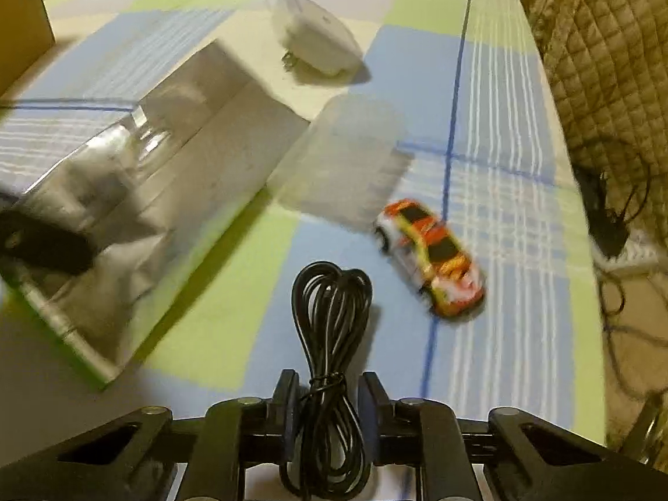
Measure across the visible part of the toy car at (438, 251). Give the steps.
True span ~ 3.1 cm
Edge pixels: (406, 277), (457, 237)
Span in pixels = sqrt((457 - 406)**2 + (277 - 237)**2) = 65 px
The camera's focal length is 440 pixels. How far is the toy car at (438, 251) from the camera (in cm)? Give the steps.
Depth = focal length * true span / span in pixels = 440 * 3.1 / 65 = 21.0 cm
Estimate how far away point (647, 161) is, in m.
0.566
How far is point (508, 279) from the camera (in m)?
0.210
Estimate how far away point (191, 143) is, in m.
0.178
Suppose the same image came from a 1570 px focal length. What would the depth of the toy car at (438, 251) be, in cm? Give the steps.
Depth = focal length * true span / span in pixels = 1570 * 3.1 / 65 = 74.9 cm
